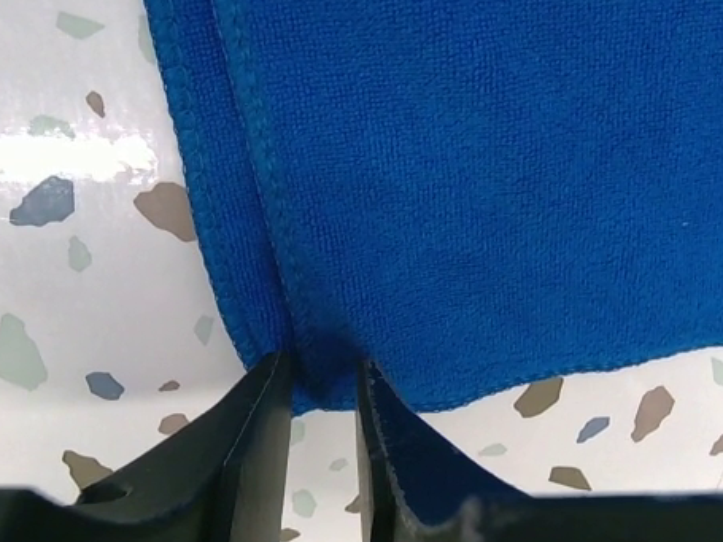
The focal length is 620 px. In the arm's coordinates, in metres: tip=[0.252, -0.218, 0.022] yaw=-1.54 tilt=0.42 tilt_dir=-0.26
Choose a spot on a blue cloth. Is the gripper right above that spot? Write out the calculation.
Blue cloth: at (515, 132)
Spot straight below the gripper: (317, 349)
Offset right in the picture ≈ 0.046 m
Offset up in the picture ≈ 0.054 m
Picture right, in the arm's axes = (cos(yaw), sin(yaw)) = (cos(-1.54), sin(-1.54)) = (0.031, -1.000)
Picture up, in the arm's axes = (-sin(yaw), cos(yaw)) = (1.000, 0.031)
Move = offset right × picture right + offset up × picture up = 0.046 × (0.031, -1.000) + 0.054 × (1.000, 0.031) = (0.055, -0.044) m
Target = tip + move = (0.252, -0.218) + (0.055, -0.044) = (0.307, -0.262) m
Length of the move = √(0.055² + (-0.044)²) = 0.070 m
Lined up (within 0.02 m)? 0.070 ≥ 0.02, so no
